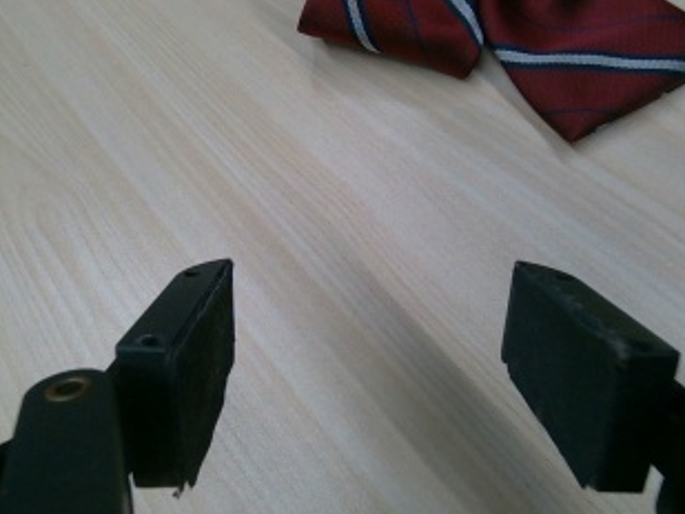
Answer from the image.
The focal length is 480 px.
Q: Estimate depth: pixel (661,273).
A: About 14.4 centimeters from the camera.
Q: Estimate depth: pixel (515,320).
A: About 9.9 centimeters from the camera.
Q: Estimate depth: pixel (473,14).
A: About 16.5 centimeters from the camera.
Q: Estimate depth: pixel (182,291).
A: About 8.3 centimeters from the camera.
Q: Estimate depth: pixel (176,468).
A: About 6.8 centimeters from the camera.
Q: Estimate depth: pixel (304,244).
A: About 16.7 centimeters from the camera.
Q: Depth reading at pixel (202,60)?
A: Roughly 19.9 centimeters.
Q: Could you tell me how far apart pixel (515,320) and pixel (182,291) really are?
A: Somewhere around 6.5 centimeters.
